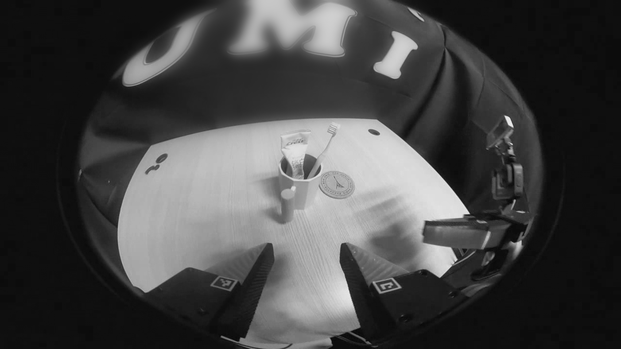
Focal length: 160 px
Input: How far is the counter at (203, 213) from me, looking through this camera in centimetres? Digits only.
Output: 26.4
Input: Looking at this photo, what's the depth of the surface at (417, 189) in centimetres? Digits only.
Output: 40.2
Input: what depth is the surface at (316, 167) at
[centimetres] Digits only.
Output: 27.4
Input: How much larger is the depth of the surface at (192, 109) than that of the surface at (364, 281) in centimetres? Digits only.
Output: 28.8
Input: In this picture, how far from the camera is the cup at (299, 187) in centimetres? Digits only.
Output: 25.1
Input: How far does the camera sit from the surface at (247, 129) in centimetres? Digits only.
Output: 50.1
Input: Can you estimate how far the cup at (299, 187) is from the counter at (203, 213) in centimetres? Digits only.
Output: 21.7
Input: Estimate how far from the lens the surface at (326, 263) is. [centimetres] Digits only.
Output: 23.7
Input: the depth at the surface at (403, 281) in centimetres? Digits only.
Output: 6.2
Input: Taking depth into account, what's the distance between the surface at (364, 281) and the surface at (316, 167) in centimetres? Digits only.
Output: 22.1
